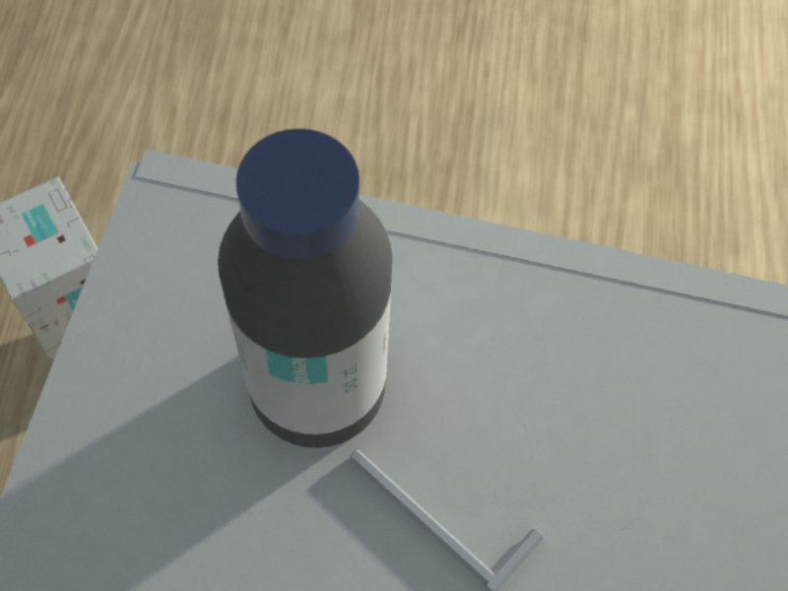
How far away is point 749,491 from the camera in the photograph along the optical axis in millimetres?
378

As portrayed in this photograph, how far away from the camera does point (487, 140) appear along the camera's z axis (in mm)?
1051

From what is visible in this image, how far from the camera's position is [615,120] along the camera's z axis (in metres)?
1.065

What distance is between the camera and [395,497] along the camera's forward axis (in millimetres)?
369

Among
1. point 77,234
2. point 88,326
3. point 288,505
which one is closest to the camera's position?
point 288,505

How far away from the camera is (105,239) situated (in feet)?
1.354

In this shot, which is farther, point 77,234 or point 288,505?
point 77,234

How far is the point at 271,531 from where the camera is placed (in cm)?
36.7

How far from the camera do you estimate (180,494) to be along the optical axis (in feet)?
1.219

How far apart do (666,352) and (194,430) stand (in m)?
0.170

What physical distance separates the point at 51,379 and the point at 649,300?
8.55 inches

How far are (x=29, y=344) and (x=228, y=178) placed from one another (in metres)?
0.586

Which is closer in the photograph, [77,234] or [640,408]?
[640,408]

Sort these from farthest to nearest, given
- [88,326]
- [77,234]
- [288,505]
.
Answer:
1. [77,234]
2. [88,326]
3. [288,505]

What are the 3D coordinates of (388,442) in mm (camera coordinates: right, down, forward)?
(-2, 51, 382)

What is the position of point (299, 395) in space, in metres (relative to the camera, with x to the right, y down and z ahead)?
(-0.028, 0.030, 0.334)

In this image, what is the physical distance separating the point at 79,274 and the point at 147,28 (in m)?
0.427

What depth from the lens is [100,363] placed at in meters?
0.391

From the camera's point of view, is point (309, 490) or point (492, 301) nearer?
point (309, 490)

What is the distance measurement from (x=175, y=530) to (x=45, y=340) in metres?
0.474

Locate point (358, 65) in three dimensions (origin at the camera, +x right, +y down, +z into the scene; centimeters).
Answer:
(-3.5, -22.6, 108.5)

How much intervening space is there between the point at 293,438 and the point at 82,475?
0.072 meters

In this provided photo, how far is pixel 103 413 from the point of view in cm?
38.3
